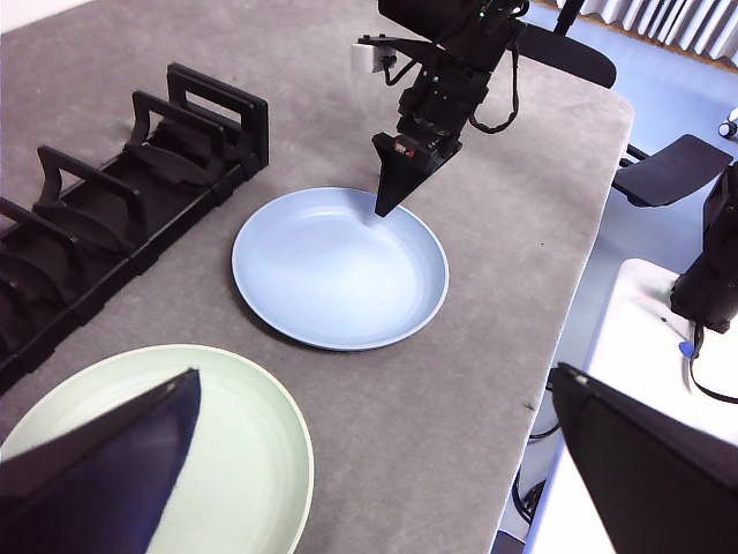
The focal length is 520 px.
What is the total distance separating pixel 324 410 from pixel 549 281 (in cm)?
27.0

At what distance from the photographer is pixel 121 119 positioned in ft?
1.972

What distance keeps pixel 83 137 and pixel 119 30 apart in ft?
0.812

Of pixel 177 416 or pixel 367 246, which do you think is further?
pixel 367 246

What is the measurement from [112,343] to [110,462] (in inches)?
14.45

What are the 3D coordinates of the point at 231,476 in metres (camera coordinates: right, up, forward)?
(-0.102, -0.138, 0.366)

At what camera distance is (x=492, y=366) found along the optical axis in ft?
1.502

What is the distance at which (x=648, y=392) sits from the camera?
18.38 inches

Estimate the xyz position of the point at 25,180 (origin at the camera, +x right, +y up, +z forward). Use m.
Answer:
(-0.346, 0.096, 0.517)

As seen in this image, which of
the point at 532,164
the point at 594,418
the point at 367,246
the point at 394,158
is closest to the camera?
the point at 594,418

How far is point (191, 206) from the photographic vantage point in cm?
49.9

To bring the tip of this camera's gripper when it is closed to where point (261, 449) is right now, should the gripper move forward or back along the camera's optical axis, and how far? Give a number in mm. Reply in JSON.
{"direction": "forward", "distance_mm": 241}

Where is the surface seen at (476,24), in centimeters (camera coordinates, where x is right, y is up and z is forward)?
(7.8, 20.1, 41.8)

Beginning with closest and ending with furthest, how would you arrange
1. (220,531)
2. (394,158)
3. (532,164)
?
(220,531), (394,158), (532,164)

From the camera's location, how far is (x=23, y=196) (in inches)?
19.81

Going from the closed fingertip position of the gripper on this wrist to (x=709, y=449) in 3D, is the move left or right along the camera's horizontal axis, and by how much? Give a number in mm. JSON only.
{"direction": "right", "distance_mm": 56}

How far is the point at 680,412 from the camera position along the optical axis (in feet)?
1.504

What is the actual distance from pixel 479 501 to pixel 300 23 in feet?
2.409

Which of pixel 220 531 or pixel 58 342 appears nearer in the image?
pixel 220 531

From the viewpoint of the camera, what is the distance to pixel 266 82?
2.287 ft

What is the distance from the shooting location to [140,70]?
66.9cm

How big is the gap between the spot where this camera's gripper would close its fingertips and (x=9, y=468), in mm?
77

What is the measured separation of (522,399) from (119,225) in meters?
0.389

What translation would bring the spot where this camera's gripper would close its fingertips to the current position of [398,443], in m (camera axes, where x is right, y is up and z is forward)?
(0.016, -0.099, 0.266)

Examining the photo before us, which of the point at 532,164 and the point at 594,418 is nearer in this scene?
the point at 594,418

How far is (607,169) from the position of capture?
681 mm

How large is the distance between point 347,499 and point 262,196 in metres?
0.322
